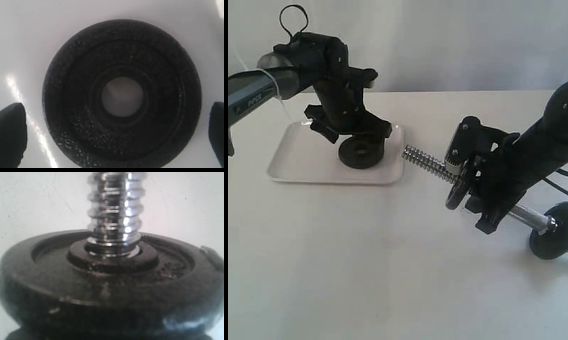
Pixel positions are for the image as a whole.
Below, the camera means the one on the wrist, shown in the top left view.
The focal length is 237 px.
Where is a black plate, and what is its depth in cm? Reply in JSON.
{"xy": [122, 98], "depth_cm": 15.0}
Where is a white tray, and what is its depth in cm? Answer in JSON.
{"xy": [58, 8], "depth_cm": 16.1}
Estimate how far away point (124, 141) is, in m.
0.143
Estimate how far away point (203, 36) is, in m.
0.161
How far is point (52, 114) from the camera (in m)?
0.141
